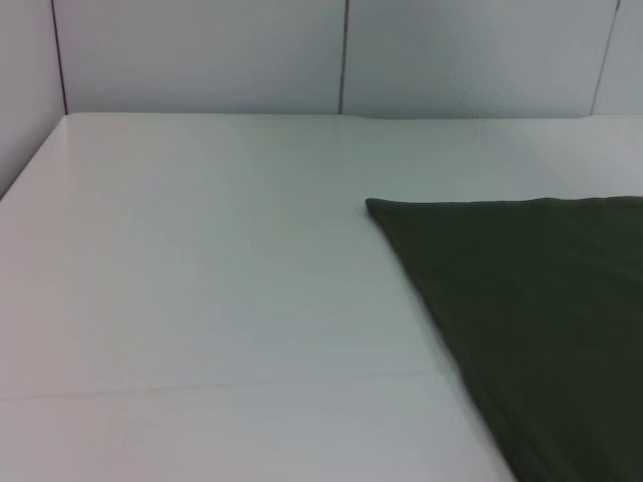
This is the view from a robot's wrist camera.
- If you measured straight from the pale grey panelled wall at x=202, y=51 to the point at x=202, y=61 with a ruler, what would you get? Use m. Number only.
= 0.013
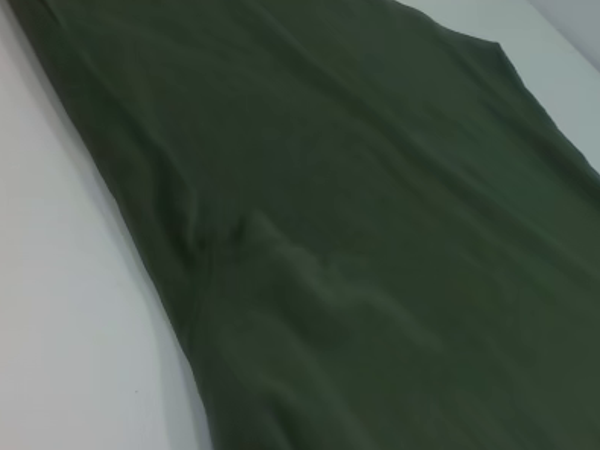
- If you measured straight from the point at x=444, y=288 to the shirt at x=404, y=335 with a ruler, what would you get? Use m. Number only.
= 0.069
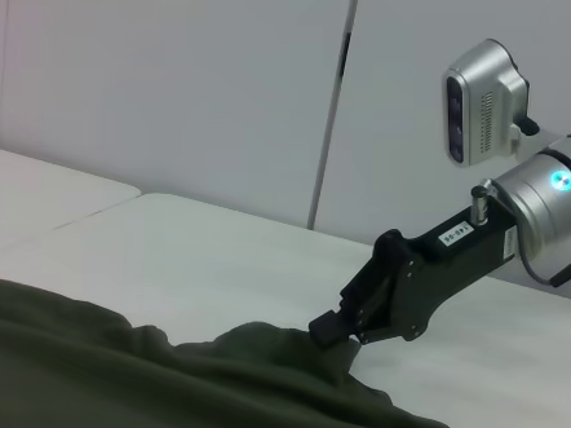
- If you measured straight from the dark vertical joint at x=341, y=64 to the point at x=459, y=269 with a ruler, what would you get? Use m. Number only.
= 0.347
